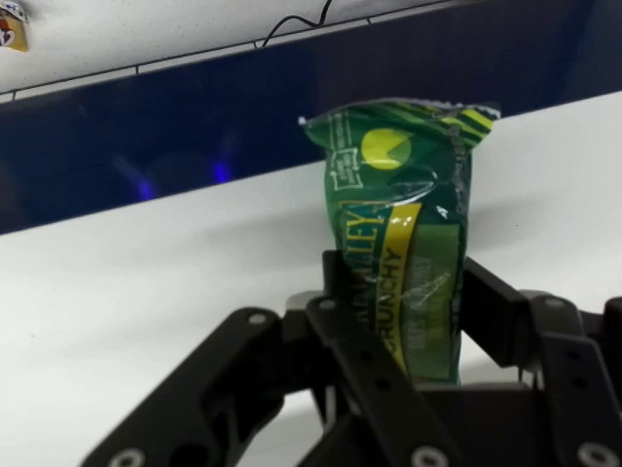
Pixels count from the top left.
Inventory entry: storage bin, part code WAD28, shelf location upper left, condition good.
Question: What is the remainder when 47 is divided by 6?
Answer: The remainder is 5.

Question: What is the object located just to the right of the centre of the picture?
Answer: It is a snack bar in a shiny green wrapper.

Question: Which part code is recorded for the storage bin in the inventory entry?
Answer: The part code recorded for the storage bin is WAD28.

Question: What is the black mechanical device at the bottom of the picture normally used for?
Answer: It is normally used for grasping and holding objects.

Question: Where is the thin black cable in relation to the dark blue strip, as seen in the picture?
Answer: The thin black cable is above the dark blue strip, near the top edge of the picture.

Question: distance camera the surface at (x=320, y=59)
Give it in meters.
Answer: Approximately 0.187 metres

